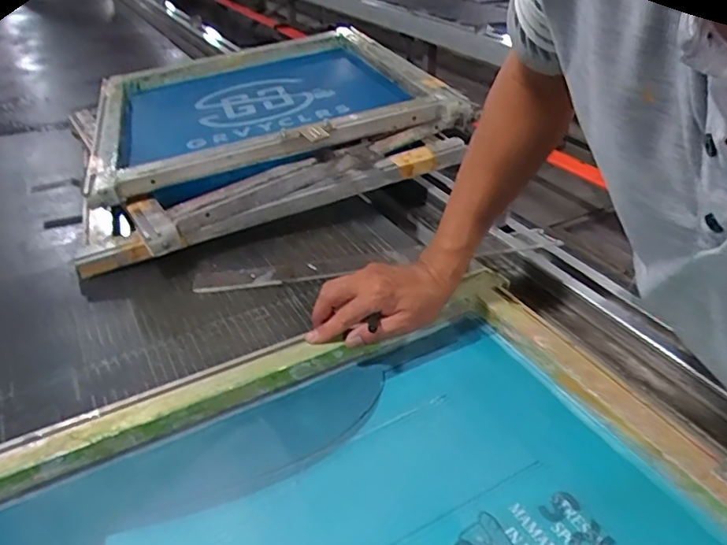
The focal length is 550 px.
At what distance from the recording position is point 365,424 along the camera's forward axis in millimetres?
519

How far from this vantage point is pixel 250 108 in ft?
2.983

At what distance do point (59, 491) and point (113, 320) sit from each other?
0.216 meters

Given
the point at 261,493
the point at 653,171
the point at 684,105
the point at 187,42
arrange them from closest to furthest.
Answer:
the point at 684,105
the point at 653,171
the point at 261,493
the point at 187,42

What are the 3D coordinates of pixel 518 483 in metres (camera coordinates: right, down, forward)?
(0.131, 0.178, 0.467)

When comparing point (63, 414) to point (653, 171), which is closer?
point (653, 171)

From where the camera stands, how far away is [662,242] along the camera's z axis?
1.132 feet

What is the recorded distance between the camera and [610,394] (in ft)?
1.669

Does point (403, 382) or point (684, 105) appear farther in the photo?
point (403, 382)

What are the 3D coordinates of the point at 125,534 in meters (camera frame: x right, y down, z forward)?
(-0.189, 0.208, 0.441)

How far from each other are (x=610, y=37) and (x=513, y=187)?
0.902 ft

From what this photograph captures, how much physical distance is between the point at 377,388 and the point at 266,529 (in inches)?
6.65

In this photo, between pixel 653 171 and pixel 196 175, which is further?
pixel 196 175

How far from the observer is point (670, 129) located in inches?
11.57

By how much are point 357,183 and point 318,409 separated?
35.5 centimetres

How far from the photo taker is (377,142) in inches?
31.27

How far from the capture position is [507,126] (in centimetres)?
54.0

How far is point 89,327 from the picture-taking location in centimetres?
63.0

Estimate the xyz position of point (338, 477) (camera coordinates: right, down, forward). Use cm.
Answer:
(-2.2, 17.6, 47.5)

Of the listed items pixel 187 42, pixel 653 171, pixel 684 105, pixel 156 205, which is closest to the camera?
pixel 684 105

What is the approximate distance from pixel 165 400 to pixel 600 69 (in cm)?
44.7

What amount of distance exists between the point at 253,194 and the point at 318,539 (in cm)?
44.8

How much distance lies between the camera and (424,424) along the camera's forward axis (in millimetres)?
518
